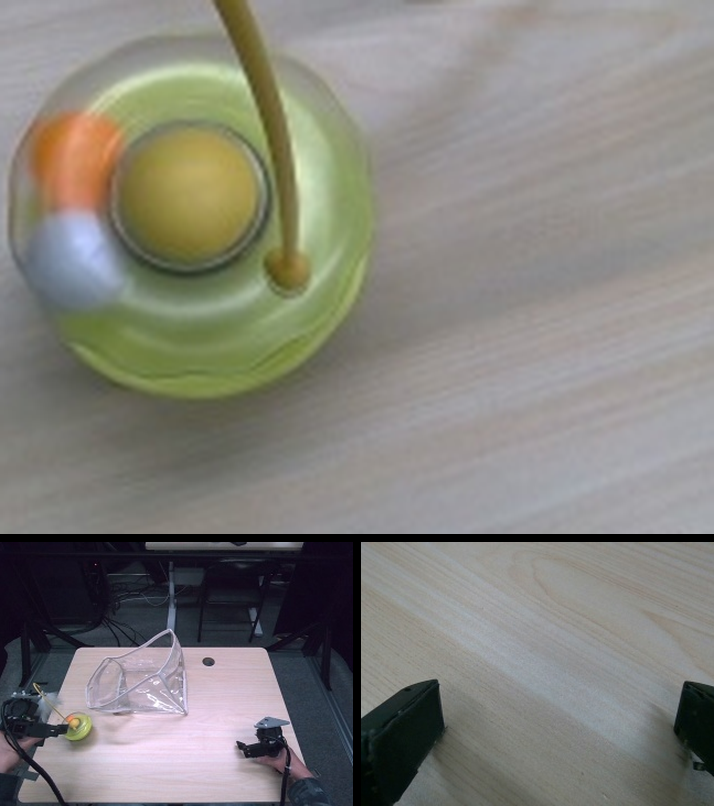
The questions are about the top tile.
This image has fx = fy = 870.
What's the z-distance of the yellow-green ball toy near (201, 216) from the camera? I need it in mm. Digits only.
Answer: 190
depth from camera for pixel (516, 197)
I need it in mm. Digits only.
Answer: 279
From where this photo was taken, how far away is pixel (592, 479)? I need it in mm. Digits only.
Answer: 262
